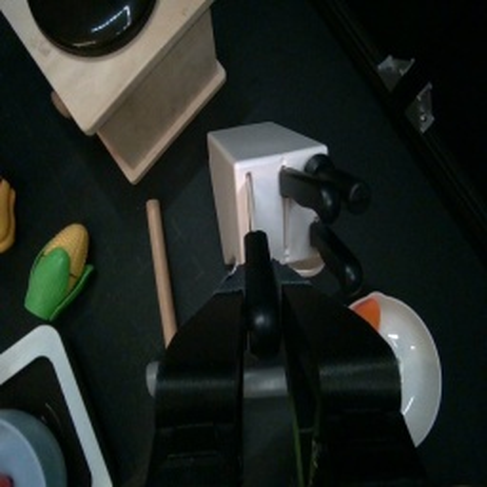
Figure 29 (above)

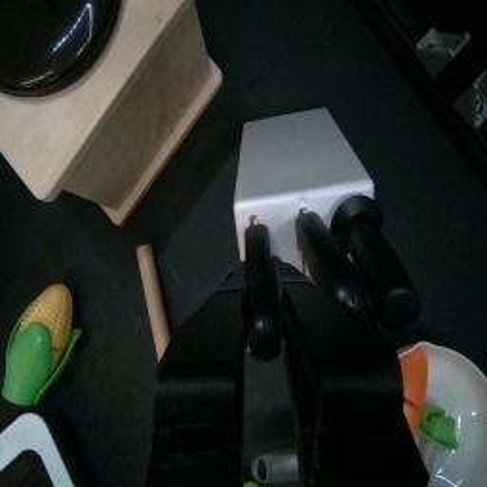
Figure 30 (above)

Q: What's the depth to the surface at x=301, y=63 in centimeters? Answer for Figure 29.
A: approx. 36.4 cm
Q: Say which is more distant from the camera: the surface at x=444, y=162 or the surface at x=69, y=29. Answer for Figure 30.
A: the surface at x=444, y=162
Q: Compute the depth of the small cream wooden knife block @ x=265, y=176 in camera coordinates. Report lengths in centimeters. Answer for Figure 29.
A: approx. 20.5 cm
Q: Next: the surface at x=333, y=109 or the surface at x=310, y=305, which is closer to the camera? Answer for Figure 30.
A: the surface at x=310, y=305
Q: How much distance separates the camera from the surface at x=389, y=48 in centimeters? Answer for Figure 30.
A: approx. 27.8 cm
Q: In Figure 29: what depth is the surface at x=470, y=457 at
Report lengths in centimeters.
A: approx. 30.5 cm
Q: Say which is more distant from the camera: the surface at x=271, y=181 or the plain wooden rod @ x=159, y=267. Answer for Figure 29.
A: the plain wooden rod @ x=159, y=267
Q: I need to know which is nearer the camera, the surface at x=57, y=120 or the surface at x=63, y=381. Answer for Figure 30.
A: the surface at x=57, y=120
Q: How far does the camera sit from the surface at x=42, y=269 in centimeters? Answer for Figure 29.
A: approx. 30.0 cm
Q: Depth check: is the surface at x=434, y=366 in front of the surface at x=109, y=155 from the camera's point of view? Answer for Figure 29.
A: yes
